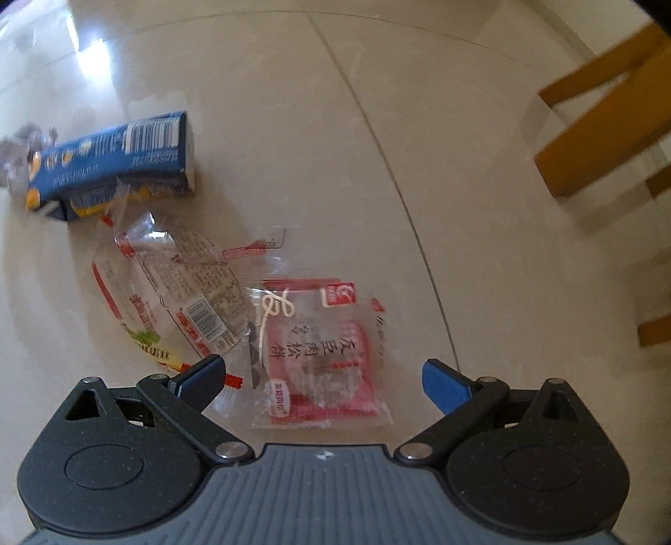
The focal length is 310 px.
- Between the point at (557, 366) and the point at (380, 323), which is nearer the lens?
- Pretty sure it's the point at (380, 323).
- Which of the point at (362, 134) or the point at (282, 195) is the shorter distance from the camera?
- The point at (282, 195) is closest.
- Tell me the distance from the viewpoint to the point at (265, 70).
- It's roughly 0.244 m from the lens.
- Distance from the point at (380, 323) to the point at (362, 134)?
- Approximately 0.162 m.
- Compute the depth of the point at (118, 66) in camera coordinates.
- It's about 0.207 m away.
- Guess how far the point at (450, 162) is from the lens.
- It's about 0.267 m away.
